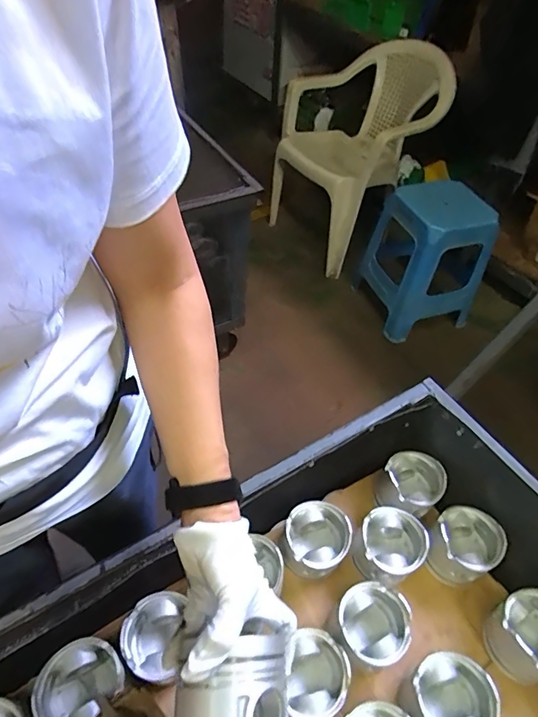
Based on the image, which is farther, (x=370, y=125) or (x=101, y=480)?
(x=370, y=125)

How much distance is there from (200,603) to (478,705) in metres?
0.41

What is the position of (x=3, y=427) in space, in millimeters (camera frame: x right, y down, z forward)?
(-165, 43, 276)

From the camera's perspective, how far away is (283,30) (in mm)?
2250

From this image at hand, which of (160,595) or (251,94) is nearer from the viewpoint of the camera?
(160,595)

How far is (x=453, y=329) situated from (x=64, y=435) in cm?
162.1

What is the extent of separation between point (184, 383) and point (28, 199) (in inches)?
8.28

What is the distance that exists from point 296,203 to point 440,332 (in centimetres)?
84.5

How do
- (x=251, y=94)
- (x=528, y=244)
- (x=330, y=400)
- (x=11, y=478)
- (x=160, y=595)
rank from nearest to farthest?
(x=11, y=478), (x=160, y=595), (x=330, y=400), (x=528, y=244), (x=251, y=94)

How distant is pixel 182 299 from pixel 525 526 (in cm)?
57.8

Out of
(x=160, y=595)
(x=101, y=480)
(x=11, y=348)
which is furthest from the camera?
(x=160, y=595)

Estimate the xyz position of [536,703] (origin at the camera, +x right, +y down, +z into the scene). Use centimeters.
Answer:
(34.2, 44.2, 57.0)

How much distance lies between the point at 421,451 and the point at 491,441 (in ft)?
0.40

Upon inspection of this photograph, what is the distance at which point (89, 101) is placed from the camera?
20.4 centimetres

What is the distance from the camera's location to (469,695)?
0.56 metres

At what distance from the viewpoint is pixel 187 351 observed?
37.7 centimetres

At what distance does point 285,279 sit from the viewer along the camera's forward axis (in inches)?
77.55

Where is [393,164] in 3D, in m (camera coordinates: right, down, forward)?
(0.475, -0.742, 1.701)

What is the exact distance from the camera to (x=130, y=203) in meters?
0.28

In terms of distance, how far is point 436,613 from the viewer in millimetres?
656

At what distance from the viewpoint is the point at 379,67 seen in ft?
5.54

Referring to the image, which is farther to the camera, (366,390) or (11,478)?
(366,390)

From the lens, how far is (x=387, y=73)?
1658mm
